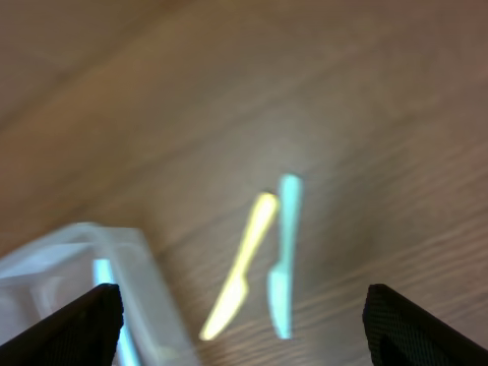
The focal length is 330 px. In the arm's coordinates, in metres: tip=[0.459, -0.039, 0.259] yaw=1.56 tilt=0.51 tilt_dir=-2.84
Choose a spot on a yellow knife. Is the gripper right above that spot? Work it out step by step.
Yellow knife: pixel (242, 266)
Where the gripper would land: (281, 227)
Offset right in the picture: about -0.043 m
Offset up in the picture: about -0.044 m
Picture right, in the arm's axes = (cos(yaw), sin(yaw)) = (cos(1.56), sin(1.56)) = (0.011, 1.000)
Picture up, in the arm's axes = (-sin(yaw), cos(yaw)) = (-1.000, 0.011)
Move = offset right * picture right + offset up * picture up = -0.043 * (0.011, 1.000) + (-0.044) * (-1.000, 0.011) = (0.044, -0.043) m
Target = tip + move = (0.459, -0.039) + (0.044, -0.043) = (0.503, -0.082) m
Distance to move = sqrt(0.044^2 + (-0.043)^2) = 0.062 m
Lined up (within 0.02 m)? 0.062 >= 0.02, so no
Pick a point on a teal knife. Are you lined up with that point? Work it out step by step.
Teal knife: pixel (285, 253)
Where the gripper would land: (281, 227)
Offset right in the picture: about 0.004 m
Offset up in the picture: about -0.028 m
Picture right, in the arm's axes = (cos(yaw), sin(yaw)) = (cos(1.56), sin(1.56)) = (0.011, 1.000)
Picture up, in the arm's axes = (-sin(yaw), cos(yaw)) = (-1.000, 0.011)
Move = offset right * picture right + offset up * picture up = 0.004 * (0.011, 1.000) + (-0.028) * (-1.000, 0.011) = (0.028, 0.004) m
Target = tip + move = (0.459, -0.039) + (0.028, 0.004) = (0.487, -0.035) m
Distance to move = sqrt(0.028^2 + 0.004^2) = 0.028 m
Lined up (within 0.02 m)? 0.028 >= 0.02, so no
